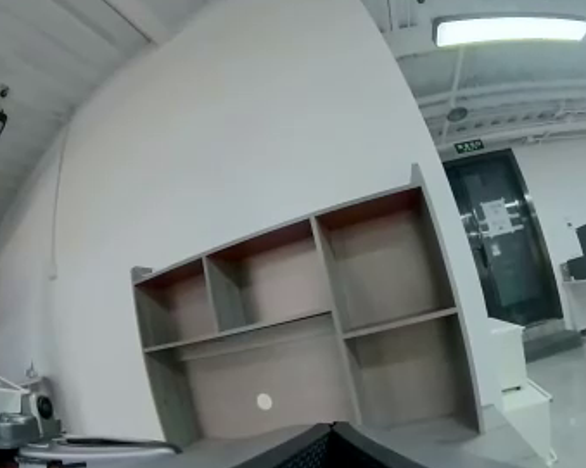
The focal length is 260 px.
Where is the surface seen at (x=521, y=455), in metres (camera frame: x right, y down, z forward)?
(0.370, 0.346, 0.223)

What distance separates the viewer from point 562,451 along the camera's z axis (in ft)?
1.852

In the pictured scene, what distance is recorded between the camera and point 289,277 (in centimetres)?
71.2

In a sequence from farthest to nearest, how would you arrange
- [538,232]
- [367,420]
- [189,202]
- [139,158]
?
[538,232] > [139,158] > [189,202] > [367,420]

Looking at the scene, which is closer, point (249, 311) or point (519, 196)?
point (249, 311)

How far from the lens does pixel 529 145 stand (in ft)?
8.597

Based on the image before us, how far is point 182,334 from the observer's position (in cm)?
80.4

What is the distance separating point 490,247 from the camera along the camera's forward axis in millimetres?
2634

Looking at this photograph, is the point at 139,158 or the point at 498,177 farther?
the point at 498,177

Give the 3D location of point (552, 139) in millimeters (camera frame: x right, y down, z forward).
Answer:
(3261, -1497, 2467)

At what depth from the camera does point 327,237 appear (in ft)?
2.113

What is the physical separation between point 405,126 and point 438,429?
2.598 ft

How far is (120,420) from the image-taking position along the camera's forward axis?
0.845 m

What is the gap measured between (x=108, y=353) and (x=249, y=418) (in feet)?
2.360

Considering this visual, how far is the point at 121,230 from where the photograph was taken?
104.0 cm

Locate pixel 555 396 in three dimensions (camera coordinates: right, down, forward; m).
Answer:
(1.871, 1.062, 1.039)

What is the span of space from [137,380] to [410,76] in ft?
8.776

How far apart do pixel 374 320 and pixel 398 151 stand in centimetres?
46.1

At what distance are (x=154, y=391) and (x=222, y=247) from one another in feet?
1.633

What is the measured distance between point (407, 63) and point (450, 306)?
6.987ft

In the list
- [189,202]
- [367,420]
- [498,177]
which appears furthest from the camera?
[498,177]

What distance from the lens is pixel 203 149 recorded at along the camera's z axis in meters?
0.949

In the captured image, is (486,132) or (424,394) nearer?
(424,394)
